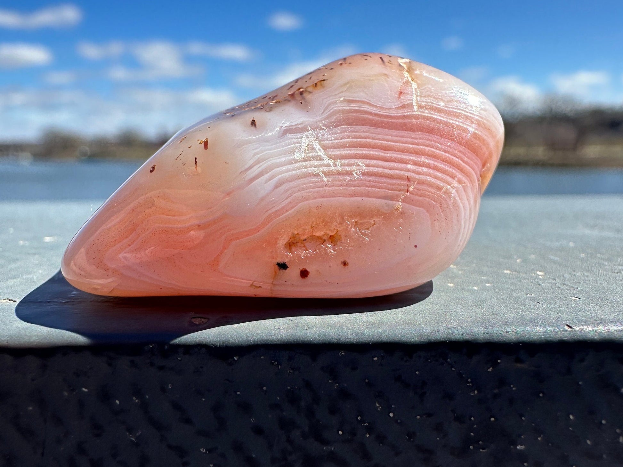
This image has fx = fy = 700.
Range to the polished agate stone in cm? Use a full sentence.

The polished agate stone appears at a camera distance of 8.2 cm.

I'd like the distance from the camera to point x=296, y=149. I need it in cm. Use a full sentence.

The camera sees point x=296, y=149 at a depth of 8.3 cm.

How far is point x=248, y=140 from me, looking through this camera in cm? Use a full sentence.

The distance between the lens and point x=248, y=140 is 8.2 cm.

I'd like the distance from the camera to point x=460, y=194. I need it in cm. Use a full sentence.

The camera is separated from point x=460, y=194 by 8.6 cm.

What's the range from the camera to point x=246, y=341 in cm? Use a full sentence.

The distance from the camera to point x=246, y=341 is 7.3 cm.

